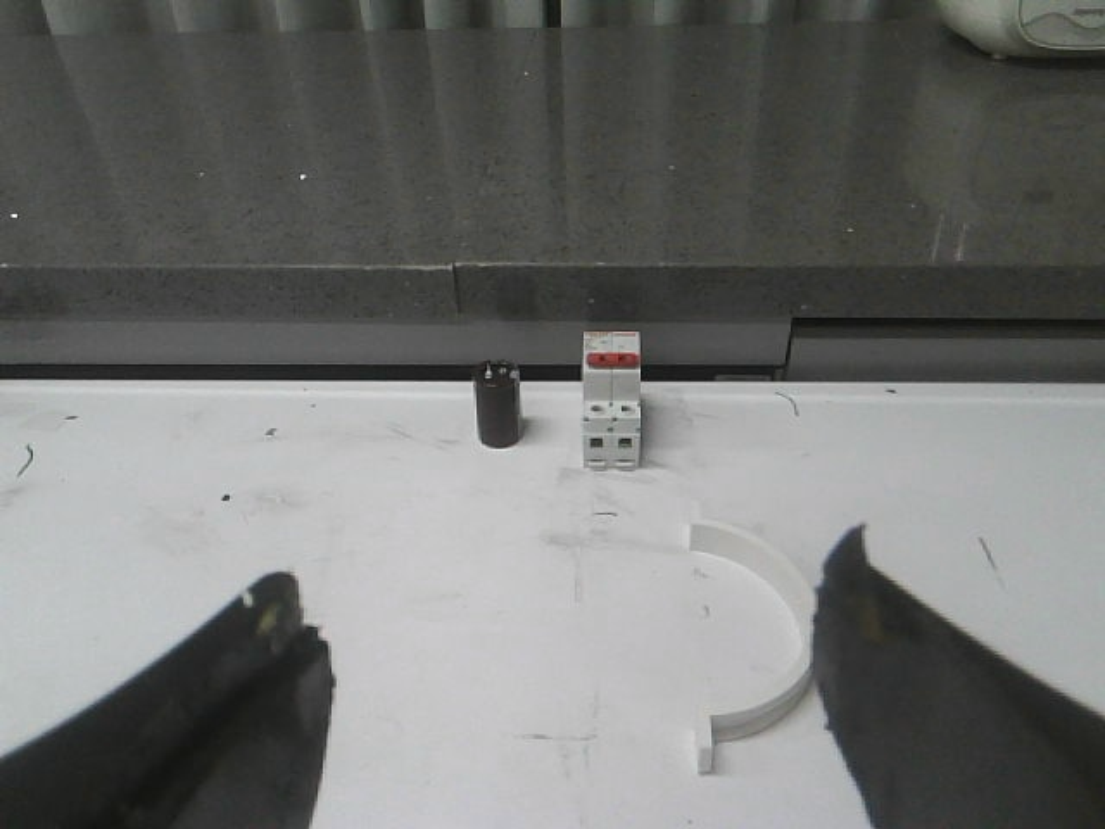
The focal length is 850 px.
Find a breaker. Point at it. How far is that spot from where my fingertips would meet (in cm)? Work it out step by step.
Where the fingertips would meet: at (568, 627), depth ~ 11.7 cm
Breaker: at (612, 353), depth ~ 51.0 cm
Ahead = object depth - fingertip depth = 51.0 - 11.7 = 39.3 cm
Right of the fingertips ~ 3.6 cm
Down from the fingertips ~ -5.7 cm
Distance = sqrt(ahead**2 + right**2 + down**2) = sqrt(39.3**2 + 3.6**2 + (-5.7)**2) = 39.9 cm
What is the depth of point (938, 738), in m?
0.081
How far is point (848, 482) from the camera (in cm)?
51.7
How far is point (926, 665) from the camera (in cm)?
8.4
